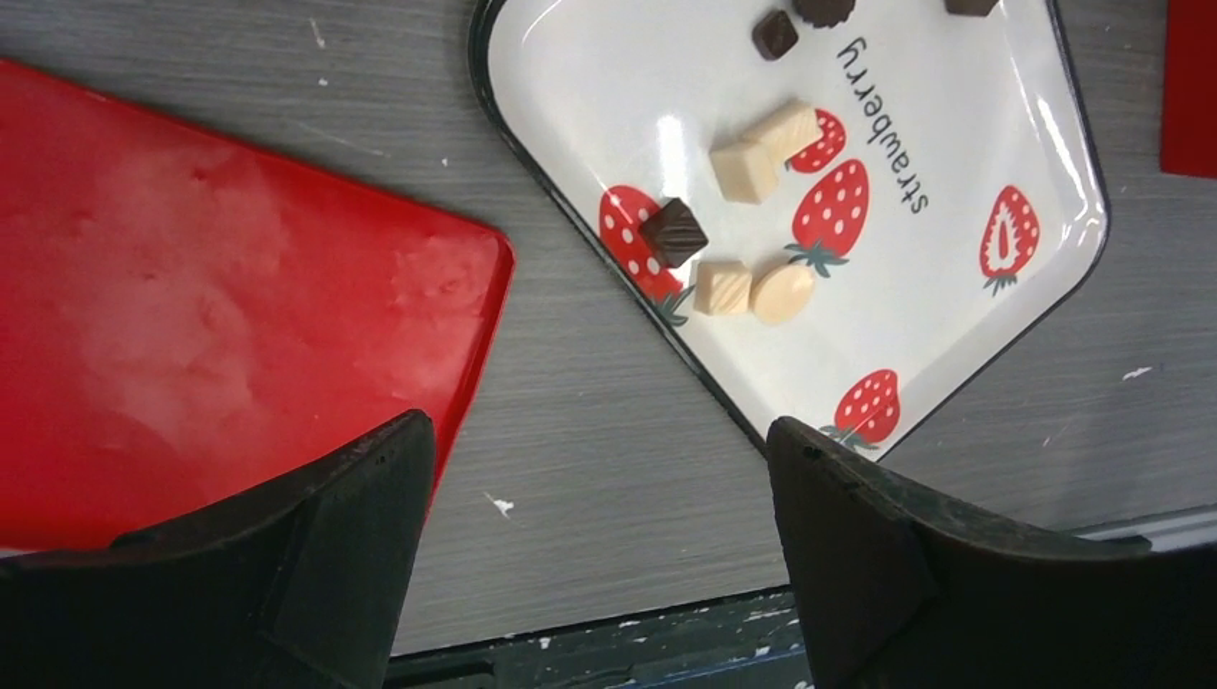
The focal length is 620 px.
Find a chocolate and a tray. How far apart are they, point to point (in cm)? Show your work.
Chocolate: pixel (673, 236), depth ≈ 30.1 cm
Tray: pixel (619, 82), depth ≈ 28.0 cm
Offset across the image ≈ 7.1 cm
Depth offset = 30.1 - 28.0 = 2.1 cm
Total distance = √(offset across the image² + depth offset²) = √(7.1² + 2.1²) = 7.4 cm
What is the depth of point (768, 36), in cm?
28.6
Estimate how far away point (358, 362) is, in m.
0.29
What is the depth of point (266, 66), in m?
0.24
